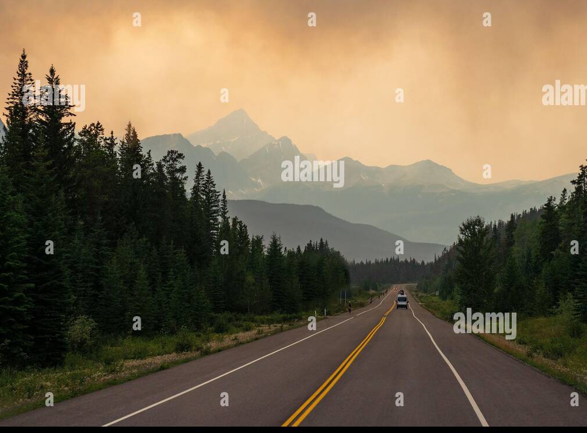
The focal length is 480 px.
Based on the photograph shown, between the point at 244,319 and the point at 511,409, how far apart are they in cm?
4865

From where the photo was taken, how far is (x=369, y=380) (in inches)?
654

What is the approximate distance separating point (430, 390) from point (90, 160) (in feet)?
191

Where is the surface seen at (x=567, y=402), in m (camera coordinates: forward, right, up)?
(13.01, 7.45, -5.06)

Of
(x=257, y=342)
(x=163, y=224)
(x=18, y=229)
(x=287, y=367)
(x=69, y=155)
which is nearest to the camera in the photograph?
(x=287, y=367)

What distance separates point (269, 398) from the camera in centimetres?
1351

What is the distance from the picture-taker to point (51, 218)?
2619 centimetres

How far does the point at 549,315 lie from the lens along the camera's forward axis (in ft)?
183

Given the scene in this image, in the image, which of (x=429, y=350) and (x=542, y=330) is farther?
(x=542, y=330)

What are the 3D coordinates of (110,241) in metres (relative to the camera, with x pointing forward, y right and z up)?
(59.30, -22.03, -2.99)

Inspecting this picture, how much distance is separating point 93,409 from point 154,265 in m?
44.7

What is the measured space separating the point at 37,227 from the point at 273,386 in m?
17.1

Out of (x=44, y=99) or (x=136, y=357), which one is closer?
(x=136, y=357)

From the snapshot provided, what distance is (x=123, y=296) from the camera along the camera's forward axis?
41243 millimetres

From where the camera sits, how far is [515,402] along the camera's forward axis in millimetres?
12892

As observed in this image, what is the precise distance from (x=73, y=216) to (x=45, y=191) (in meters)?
26.5

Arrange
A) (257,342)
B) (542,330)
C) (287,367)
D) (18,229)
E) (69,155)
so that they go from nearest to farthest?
1. (287,367)
2. (18,229)
3. (257,342)
4. (542,330)
5. (69,155)

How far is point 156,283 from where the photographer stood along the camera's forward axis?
54.8m

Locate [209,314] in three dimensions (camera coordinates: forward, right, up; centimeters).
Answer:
(5116, -871, -1015)

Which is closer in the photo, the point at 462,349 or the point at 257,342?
the point at 462,349

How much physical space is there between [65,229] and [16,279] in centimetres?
906

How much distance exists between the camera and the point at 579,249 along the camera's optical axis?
6017 centimetres

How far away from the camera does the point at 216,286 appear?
62423mm
